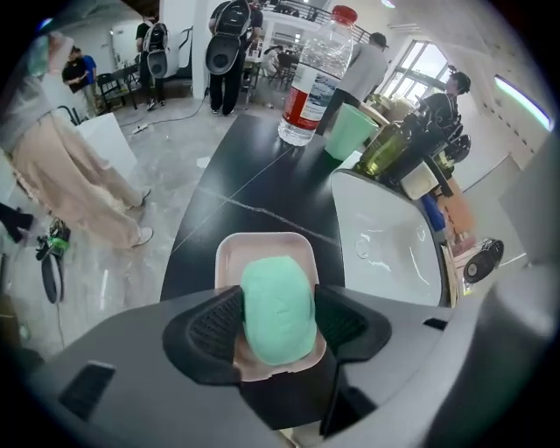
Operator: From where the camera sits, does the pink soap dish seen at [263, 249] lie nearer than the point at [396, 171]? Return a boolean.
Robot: True
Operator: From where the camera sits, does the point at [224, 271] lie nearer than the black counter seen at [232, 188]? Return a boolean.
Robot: True
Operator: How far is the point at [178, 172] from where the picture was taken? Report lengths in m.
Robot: Roughly 1.02 m
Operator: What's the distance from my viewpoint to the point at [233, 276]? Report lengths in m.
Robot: Roughly 0.12 m
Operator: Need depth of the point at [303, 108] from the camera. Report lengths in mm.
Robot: Roughly 162 mm
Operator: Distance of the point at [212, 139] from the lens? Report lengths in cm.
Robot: Roughly 129 cm
